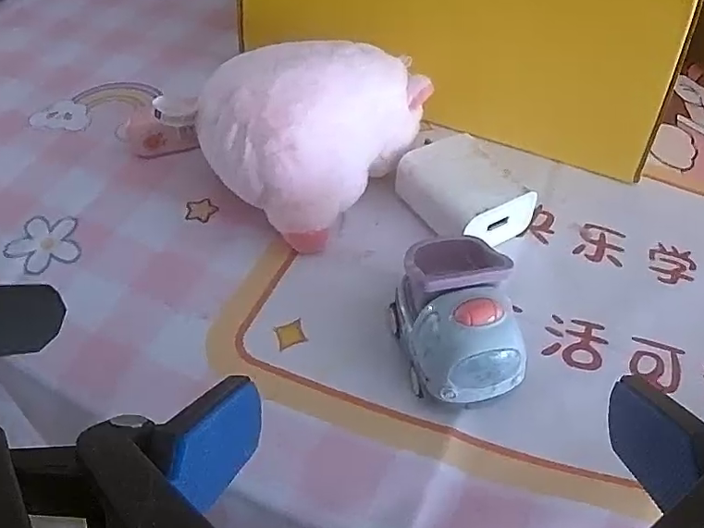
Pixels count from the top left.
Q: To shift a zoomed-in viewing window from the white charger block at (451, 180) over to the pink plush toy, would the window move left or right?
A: Left.
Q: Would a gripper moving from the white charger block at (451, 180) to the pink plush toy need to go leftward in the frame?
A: Yes.
